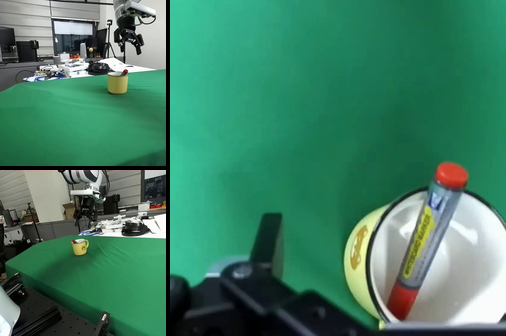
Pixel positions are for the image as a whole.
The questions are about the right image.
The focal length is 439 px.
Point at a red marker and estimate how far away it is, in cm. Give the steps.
Position in the image: (425, 239)
Opposite edges: (413, 234), (439, 246)
Size in pixels = √((439 − 413)² + (246 − 234)²) = 29 px
Real size ≈ 1.7 cm
Distance = focal length × real size ÷ size in pixels = 439 × 1.7 ÷ 29 = 25.7 cm
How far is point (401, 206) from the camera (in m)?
0.264
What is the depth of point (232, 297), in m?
0.108
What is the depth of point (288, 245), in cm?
32.5
